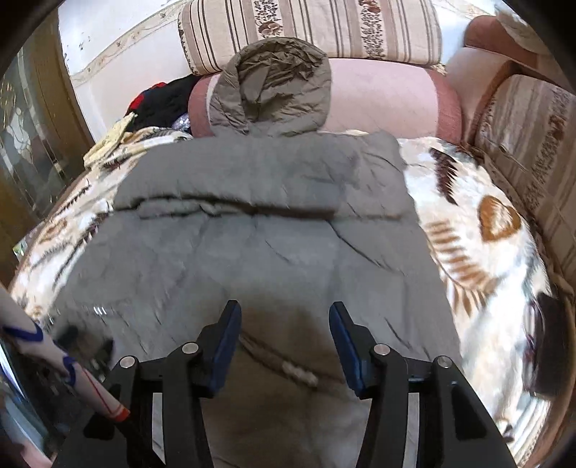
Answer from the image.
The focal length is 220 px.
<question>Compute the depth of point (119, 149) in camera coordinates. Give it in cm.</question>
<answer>58.9cm.</answer>
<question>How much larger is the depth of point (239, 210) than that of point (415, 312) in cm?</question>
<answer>10.9cm.</answer>
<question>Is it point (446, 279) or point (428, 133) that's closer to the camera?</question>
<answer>Point (446, 279).</answer>
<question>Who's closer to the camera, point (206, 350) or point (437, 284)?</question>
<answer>Point (206, 350).</answer>
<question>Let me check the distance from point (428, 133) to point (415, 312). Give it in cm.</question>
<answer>51.7cm.</answer>
